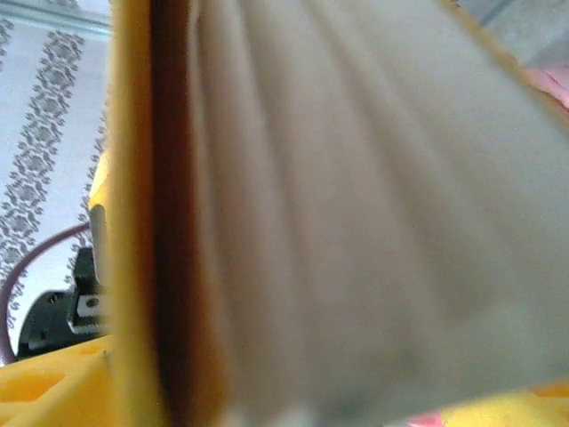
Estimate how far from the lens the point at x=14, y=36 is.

Roughly 68.7cm from the viewpoint.

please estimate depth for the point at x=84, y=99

It's roughly 69.8cm from the lens.

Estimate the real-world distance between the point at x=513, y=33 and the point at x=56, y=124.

It's about 80.1cm.

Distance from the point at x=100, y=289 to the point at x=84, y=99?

Close to 65.8cm.

